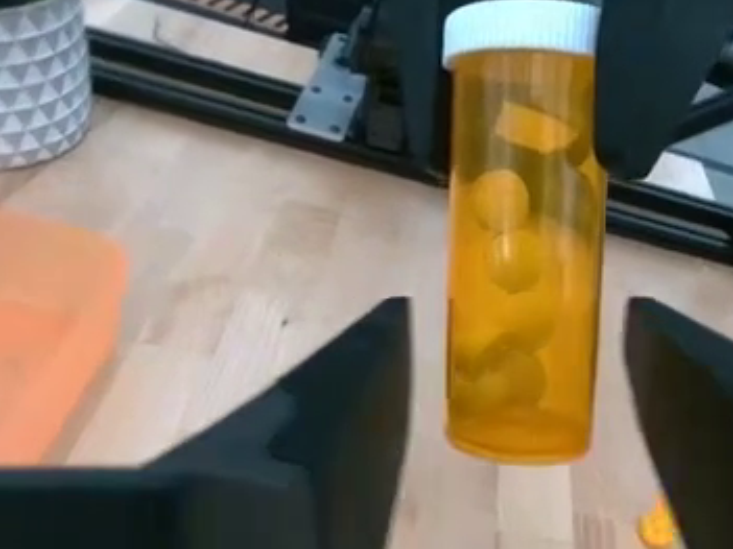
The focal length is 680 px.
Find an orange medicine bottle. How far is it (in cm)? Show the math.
Location: (518, 53)
Edge pixels: (449, 231), (602, 229)
Apparent size = √((602 - 449)² + (231 - 229)²) = 153 px
True size ≈ 2.1 cm
Depth = focal length × true size / apparent size = 680 × 2.1 / 153 = 9.3 cm
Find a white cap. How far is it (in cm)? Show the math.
Location: (550, 26)
Edge pixels: (445, 35), (599, 22)
Apparent size = √((599 - 445)² + (35 - 22)²) = 155 px
True size ≈ 2.1 cm
Depth = focal length × true size / apparent size = 680 × 2.1 / 155 = 9.2 cm
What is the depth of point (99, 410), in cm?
37.4
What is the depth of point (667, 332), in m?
0.09
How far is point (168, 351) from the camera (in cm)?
41.2
